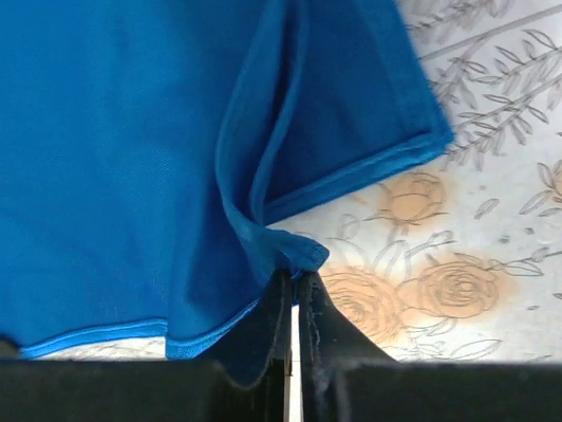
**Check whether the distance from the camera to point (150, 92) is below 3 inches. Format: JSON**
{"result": false}

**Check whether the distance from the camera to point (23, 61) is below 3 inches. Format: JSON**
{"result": false}

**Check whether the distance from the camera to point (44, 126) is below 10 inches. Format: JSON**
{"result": true}

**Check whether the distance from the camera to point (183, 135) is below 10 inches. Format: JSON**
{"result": true}

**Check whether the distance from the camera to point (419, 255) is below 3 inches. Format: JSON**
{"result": false}

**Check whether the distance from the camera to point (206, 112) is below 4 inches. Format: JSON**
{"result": false}

